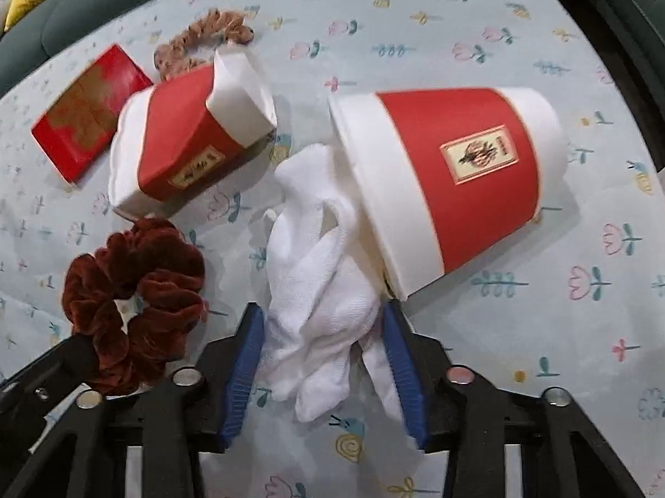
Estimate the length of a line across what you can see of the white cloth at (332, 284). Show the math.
Actual size ≈ 4.0 cm
Edges: (271, 292), (382, 278)
Size in the image = √((382 - 271)² + (292 - 278)²) = 112 px
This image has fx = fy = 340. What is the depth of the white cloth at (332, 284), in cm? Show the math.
Depth = focal length × actual size / size in the image = 340 × 4.0 / 112 = 12.1 cm
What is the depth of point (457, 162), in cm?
10.7
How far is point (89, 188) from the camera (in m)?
0.20
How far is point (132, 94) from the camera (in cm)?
19.5
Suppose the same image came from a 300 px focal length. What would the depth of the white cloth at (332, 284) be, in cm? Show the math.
Depth = focal length × actual size / size in the image = 300 × 4.0 / 112 = 10.7 cm
